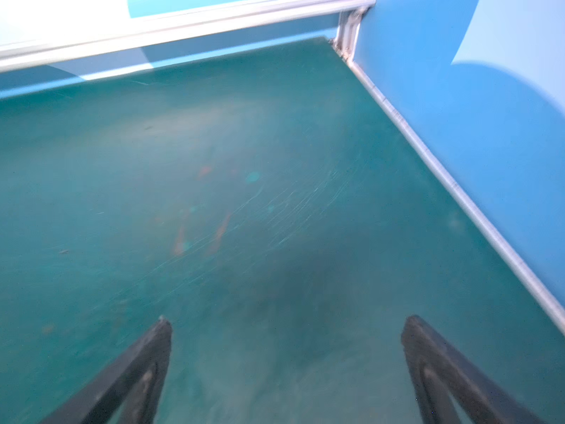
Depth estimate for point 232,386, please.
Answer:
8.2 inches, roughly.
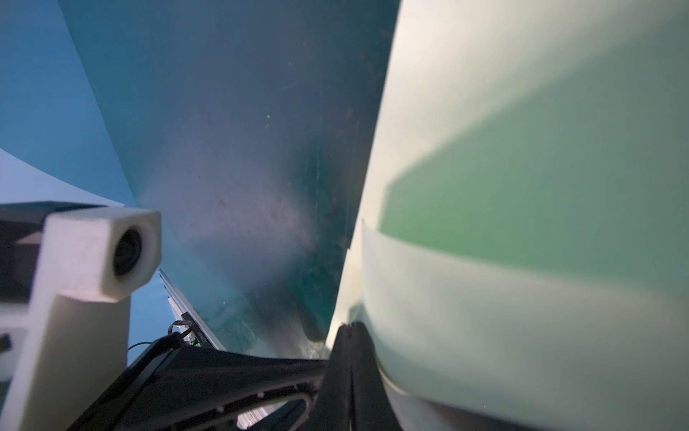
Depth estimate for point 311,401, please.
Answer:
4.0 inches, roughly.
